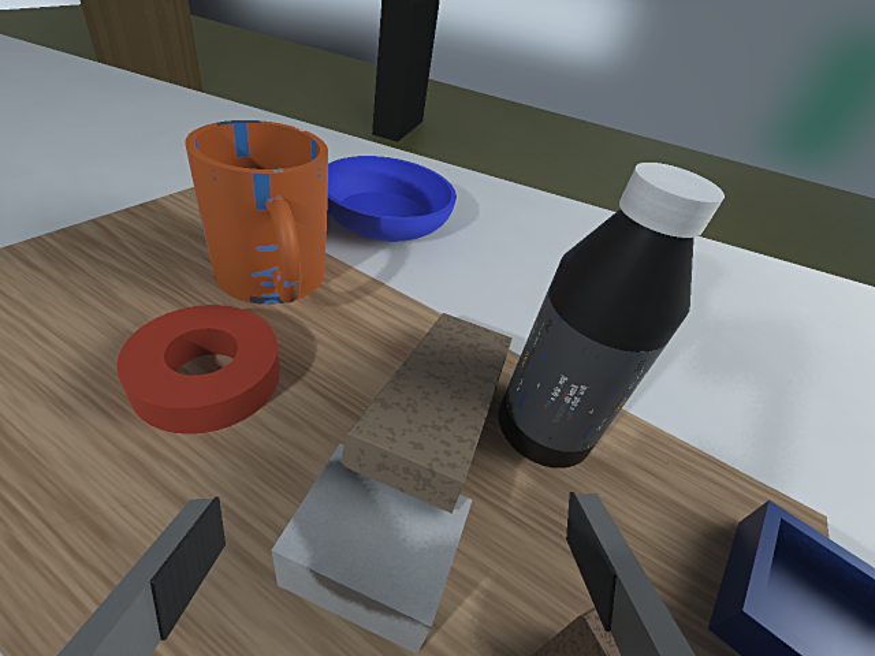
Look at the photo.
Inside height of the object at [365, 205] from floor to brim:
26 millimetres
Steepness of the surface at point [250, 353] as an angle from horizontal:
0°
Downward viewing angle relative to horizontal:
41°
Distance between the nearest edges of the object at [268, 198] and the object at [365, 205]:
26 millimetres
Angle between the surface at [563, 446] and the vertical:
1°
